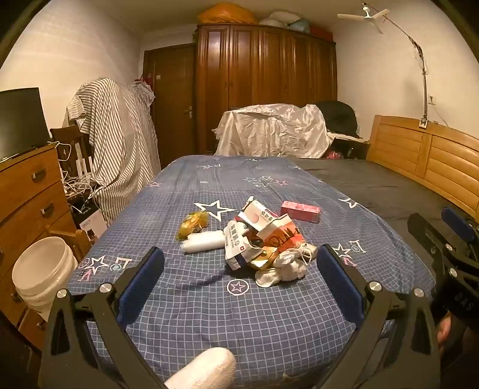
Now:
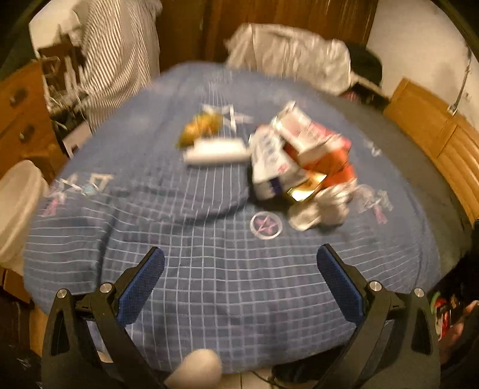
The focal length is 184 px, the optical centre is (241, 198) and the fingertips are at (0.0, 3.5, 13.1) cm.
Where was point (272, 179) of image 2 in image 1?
[236, 256]
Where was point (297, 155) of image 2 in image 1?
[256, 235]
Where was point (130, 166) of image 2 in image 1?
[144, 253]
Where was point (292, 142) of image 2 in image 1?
[253, 226]
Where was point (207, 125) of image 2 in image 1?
[197, 223]
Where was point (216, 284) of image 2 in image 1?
[201, 322]
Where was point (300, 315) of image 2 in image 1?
[261, 342]
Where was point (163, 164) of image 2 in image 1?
[168, 252]
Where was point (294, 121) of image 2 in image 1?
[254, 210]
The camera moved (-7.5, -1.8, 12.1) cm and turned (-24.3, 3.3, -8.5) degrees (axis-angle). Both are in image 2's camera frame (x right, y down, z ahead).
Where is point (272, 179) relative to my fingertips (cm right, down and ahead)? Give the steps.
Same point in image 1: (236, 256)
Lens distortion: small
Corrected for the turn = (236, 256) rotated by (24.3, -3.3, 8.5) degrees = (223, 174)
Disparity in x = 223 - 272 = -49 px
Pixels from centre = 223 - 241 = -18 px
Depth = (focal length × move right - pixels from centre × move ahead) / disparity = (184 × (-7.5) - (-18) × 12.1) / (-49) = (-1380 - (-217.8)) / (-49) = -1162.2 / (-49) = 23.7 cm
Right of the camera ≈ 4.0 cm
Down from the camera ≈ -2.6 cm
Offset = (right, down, depth) - fingertips = (4.0, -2.6, 23.7) - (0.0, 3.5, 13.1) = (4.0, -6.1, 10.6) cm
Would closing now pinch that exact spot? no
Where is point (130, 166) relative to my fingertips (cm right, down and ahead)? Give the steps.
Same point in image 1: (144, 253)
Lens distortion: too large to triangulate
Depth ≈ 24.7 cm
Right of the camera ≈ -17.5 cm
Down from the camera ≈ -5.0 cm
Offset = (right, down, depth) - fingertips = (-17.5, -5.0, 24.7) - (0.0, 3.5, 13.1) = (-17.5, -8.5, 11.6) cm
Would closing now pinch that exact spot? no
